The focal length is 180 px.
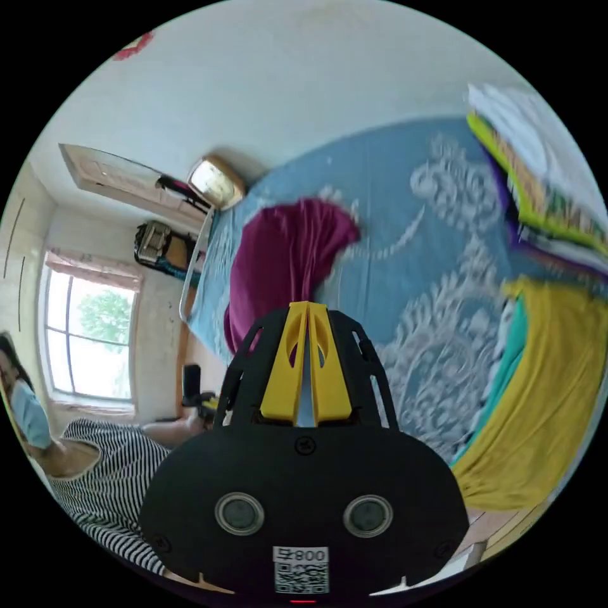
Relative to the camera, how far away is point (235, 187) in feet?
3.83

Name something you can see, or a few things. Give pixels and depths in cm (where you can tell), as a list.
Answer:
- window (87,336)
- shirt (284,253)
- bed cover (391,208): 48.1 cm

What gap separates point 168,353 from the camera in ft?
12.33

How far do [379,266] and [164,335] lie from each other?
16.394 feet

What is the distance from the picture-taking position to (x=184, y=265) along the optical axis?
3054 millimetres

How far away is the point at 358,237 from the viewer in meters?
0.55

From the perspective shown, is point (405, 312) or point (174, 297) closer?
point (405, 312)

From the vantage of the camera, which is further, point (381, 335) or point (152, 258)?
point (152, 258)

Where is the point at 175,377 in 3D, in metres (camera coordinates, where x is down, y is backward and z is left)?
(1.832, -3.904, 3.567)

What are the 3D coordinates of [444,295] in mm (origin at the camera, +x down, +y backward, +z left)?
(-36, -355, -335)

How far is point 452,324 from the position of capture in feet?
1.10

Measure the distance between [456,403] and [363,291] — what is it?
15.39 inches

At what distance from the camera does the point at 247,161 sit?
994mm

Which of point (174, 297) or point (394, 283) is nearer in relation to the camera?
point (394, 283)

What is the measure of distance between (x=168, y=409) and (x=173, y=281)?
11.621ft

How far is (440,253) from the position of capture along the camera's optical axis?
0.37 meters

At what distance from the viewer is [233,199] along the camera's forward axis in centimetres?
130.0

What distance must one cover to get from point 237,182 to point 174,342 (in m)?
4.41
